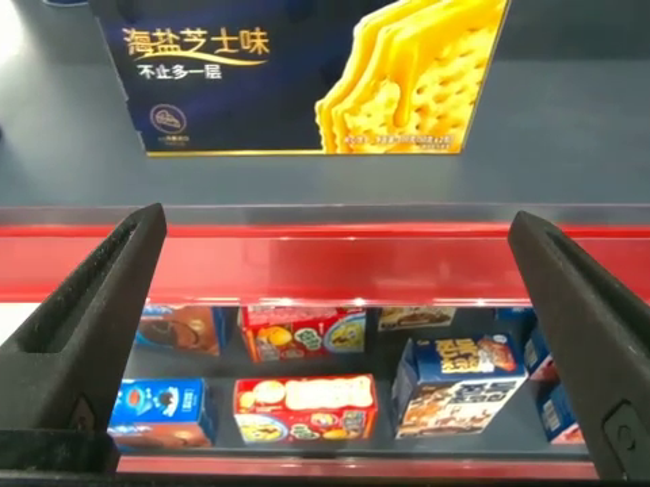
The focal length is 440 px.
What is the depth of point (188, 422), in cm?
45.1
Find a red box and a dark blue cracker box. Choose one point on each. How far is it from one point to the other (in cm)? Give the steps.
Red box: pixel (291, 407), depth ≈ 45.6 cm
Dark blue cracker box: pixel (164, 414), depth ≈ 45.4 cm
Offset in the image plane ≈ 13.2 cm
Depth offset = 45.6 - 45.4 = 0.2 cm
Straight-line distance = √(offset in the image plane² + depth offset²) = √(13.2² + 0.2²) = 13.2 cm
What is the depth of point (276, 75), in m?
0.187
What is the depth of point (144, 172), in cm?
21.5
